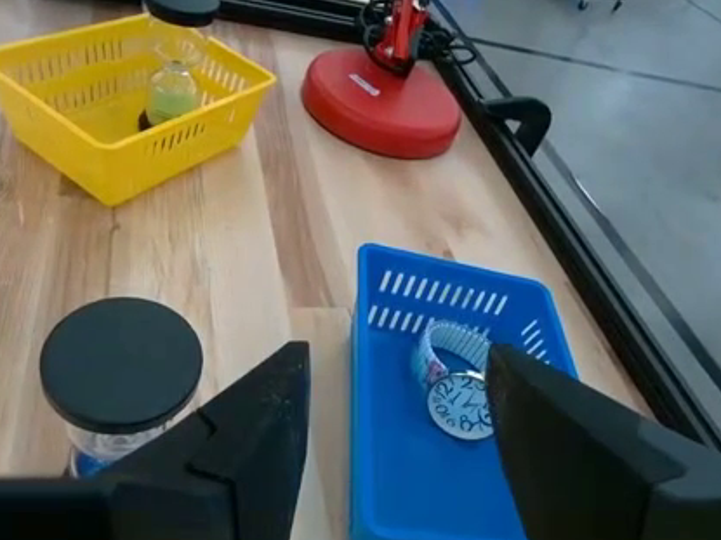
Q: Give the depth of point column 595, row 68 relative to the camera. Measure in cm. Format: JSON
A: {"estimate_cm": 352}
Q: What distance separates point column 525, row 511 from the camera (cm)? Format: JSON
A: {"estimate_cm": 9}
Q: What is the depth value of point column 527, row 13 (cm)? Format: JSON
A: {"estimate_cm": 394}
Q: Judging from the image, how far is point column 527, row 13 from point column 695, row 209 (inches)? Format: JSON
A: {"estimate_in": 81}
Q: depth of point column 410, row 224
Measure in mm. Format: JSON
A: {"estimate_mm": 421}
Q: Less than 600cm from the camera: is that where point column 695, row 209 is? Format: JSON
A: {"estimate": true}
